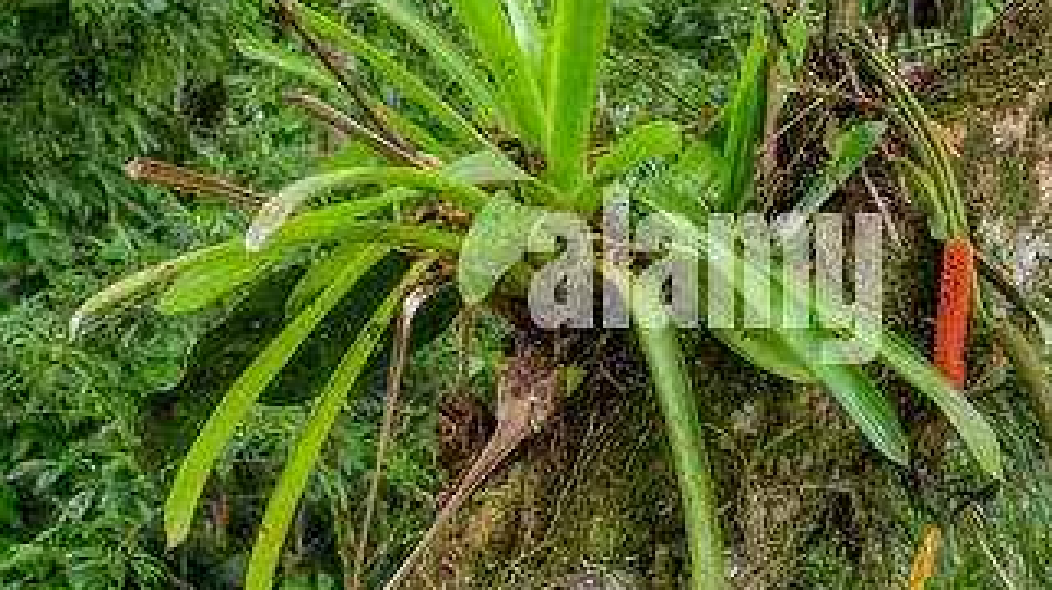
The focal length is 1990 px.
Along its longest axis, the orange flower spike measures 0.13 m.
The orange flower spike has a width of 0.03 m.
